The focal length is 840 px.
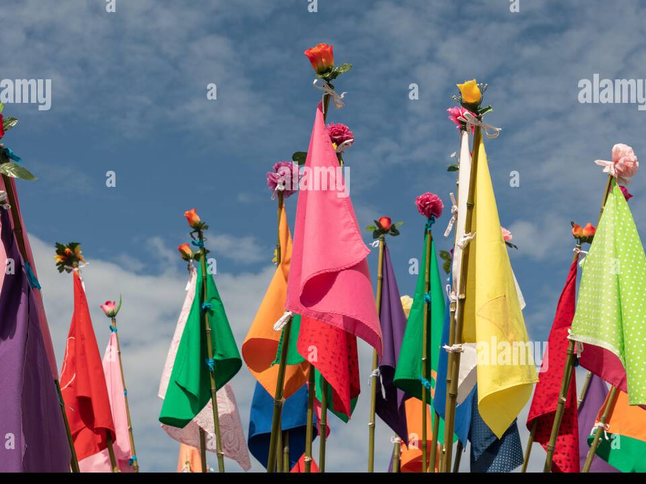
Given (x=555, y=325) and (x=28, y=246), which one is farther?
(x=555, y=325)

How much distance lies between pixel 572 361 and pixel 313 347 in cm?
164

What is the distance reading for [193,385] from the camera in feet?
22.1

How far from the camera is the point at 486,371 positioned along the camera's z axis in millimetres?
5078

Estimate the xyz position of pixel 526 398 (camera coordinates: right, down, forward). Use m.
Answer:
(1.25, 0.96, 5.21)

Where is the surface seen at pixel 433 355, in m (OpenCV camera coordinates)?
(0.86, 0.88, 6.61)

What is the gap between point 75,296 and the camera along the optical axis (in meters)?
7.15

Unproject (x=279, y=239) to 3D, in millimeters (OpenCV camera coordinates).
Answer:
(-353, -20, 6832)

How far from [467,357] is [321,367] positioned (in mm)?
1288

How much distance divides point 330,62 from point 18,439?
3.00 metres

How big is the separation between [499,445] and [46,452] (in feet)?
11.1

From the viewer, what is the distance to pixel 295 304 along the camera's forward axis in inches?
212

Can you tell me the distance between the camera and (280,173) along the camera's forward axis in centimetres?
647

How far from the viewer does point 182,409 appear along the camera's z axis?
6.76 metres

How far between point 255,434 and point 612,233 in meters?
3.35

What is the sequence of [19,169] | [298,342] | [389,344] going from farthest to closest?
[389,344] > [298,342] > [19,169]

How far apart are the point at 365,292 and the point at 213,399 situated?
6.66 feet

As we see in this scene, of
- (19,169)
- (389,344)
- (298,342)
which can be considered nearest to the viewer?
(19,169)

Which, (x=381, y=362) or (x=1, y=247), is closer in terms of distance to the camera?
(x=1, y=247)

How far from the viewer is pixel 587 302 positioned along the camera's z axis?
5251 mm

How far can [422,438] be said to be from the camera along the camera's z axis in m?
6.93

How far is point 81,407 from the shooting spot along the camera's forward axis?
7120 millimetres
